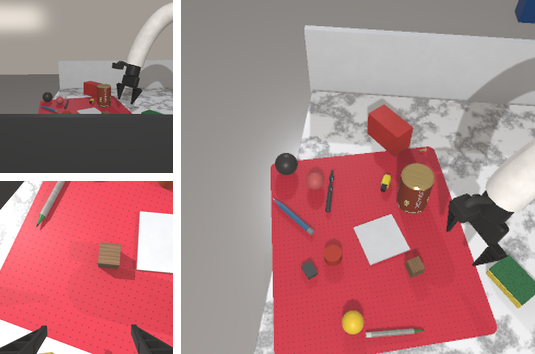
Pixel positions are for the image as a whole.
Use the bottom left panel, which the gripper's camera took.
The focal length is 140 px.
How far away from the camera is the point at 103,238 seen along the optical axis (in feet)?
0.748

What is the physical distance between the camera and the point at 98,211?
23.7 cm

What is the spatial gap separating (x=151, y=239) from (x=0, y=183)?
0.520 m

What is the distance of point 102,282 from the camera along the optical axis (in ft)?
0.708

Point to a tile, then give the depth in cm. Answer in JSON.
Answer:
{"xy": [169, 243], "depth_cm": 21.0}

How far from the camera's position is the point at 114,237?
0.742ft

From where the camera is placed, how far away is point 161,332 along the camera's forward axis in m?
0.193

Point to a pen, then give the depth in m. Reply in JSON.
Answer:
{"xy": [50, 201], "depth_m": 0.239}

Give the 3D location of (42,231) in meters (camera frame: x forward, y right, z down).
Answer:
(0.242, -0.069, -0.059)

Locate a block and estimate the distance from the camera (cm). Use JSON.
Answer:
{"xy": [109, 255], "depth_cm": 19.1}

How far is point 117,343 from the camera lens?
0.198 m

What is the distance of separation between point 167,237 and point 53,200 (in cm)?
19.4

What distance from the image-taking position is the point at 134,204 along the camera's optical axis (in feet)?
0.762

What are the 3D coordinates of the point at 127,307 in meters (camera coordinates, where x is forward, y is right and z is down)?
(0.205, 0.061, 0.060)

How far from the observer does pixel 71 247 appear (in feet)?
0.758
